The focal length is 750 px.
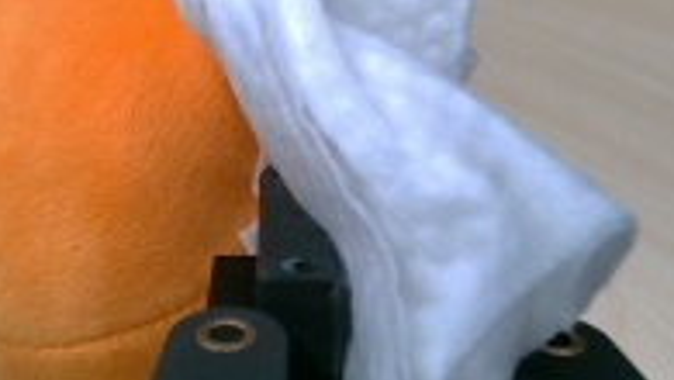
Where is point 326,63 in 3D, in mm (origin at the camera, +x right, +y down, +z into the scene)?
(-1, -13, 75)

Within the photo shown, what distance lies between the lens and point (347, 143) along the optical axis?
72 mm

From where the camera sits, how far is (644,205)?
0.954ft

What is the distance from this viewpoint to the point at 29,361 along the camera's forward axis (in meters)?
0.102

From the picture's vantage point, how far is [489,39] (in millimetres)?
381

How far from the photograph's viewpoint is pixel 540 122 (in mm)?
332

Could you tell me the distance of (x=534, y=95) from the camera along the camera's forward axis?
0.346 metres

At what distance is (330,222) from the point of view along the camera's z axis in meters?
0.078

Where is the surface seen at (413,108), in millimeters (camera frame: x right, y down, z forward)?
(7, -8, 74)

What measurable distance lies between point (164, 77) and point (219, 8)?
40 millimetres

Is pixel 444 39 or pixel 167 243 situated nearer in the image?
pixel 444 39

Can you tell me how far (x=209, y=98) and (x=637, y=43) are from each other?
0.979 ft

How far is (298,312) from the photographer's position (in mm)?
74

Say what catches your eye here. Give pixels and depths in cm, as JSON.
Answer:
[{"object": "crumpled white wipe", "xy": [402, 177], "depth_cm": 7.0}]

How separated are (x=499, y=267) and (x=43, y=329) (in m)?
0.066

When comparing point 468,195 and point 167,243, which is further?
point 167,243

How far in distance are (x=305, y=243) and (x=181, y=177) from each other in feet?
0.120
